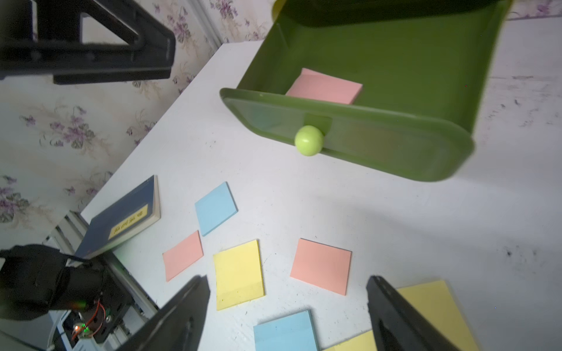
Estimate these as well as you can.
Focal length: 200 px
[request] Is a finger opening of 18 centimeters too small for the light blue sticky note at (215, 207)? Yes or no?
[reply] No
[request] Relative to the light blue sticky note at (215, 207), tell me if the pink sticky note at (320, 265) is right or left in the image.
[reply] Right
